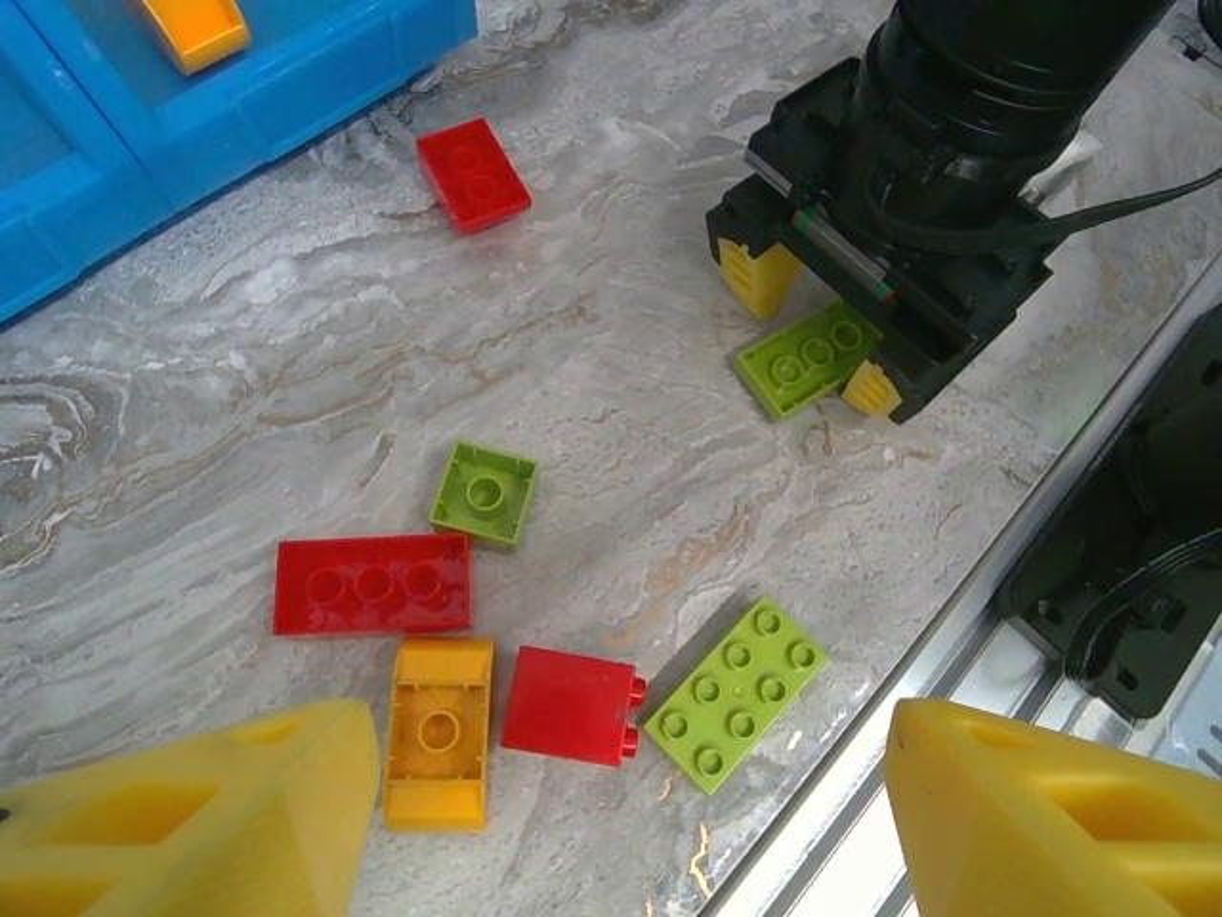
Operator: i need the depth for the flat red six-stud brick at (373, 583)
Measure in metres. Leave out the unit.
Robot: 0.254
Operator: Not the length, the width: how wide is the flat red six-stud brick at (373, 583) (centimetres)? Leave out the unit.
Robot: 3.2
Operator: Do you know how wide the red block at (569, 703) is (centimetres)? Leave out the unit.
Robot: 3.9
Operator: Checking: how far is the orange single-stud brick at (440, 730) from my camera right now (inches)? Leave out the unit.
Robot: 9.5
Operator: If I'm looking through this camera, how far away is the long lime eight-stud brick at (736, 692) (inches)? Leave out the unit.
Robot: 10.0
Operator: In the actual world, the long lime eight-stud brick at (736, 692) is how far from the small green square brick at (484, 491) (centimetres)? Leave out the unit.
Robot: 11.3
